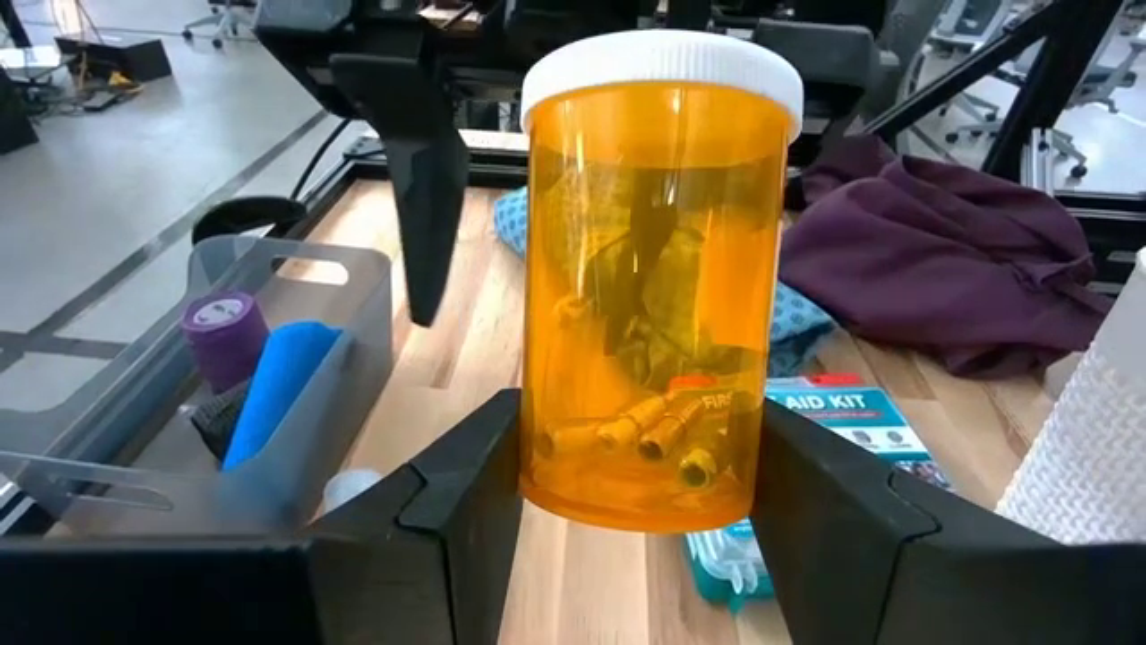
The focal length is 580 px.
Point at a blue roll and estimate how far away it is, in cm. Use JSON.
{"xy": [299, 343], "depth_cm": 32.6}
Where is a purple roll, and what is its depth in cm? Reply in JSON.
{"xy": [224, 323], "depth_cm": 36.5}
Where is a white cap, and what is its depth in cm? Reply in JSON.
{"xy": [647, 54], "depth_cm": 7.9}
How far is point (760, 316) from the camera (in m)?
0.089
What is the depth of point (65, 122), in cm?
305.0
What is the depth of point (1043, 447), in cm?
18.4
